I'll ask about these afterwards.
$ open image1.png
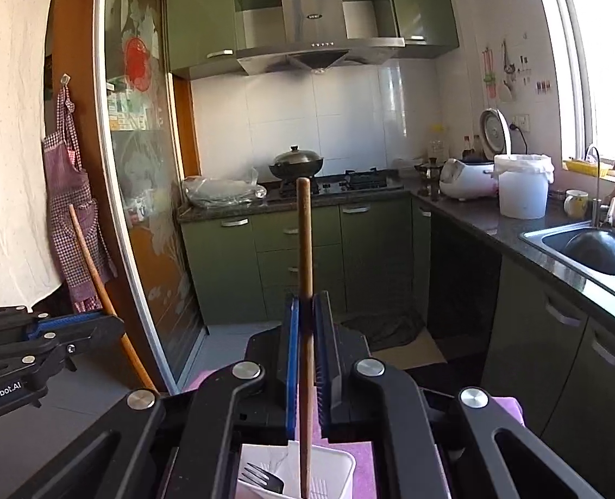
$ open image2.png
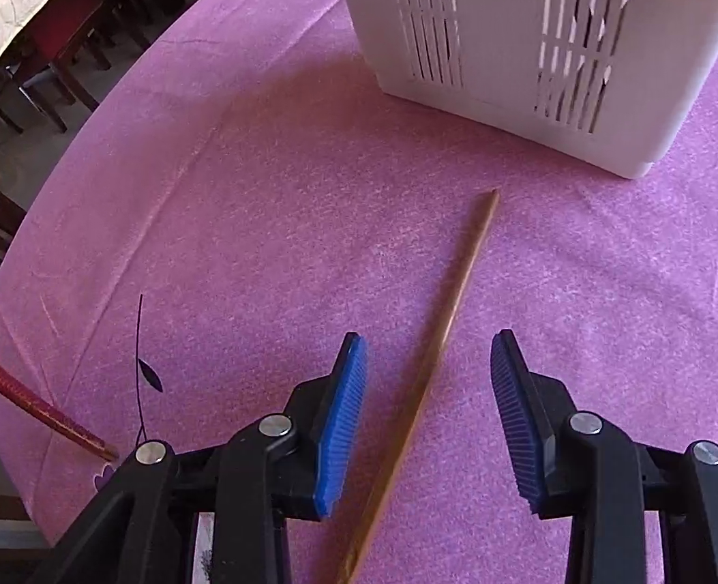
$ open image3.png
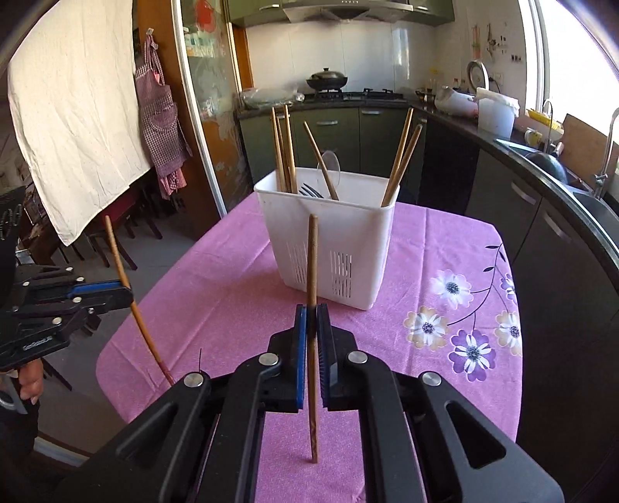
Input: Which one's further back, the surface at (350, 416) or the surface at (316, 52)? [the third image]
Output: the surface at (316, 52)
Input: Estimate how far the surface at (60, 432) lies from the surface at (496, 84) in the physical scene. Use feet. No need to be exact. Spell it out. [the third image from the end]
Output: ten feet
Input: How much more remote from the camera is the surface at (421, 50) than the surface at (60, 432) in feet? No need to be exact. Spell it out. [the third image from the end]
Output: two feet
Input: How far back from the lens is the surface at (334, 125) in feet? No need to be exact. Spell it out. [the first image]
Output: seven feet
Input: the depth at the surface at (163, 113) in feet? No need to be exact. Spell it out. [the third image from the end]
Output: five feet
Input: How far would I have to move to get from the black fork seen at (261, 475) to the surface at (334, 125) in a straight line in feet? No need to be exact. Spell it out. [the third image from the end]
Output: seven feet
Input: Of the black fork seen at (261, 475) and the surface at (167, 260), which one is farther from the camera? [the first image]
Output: the surface at (167, 260)
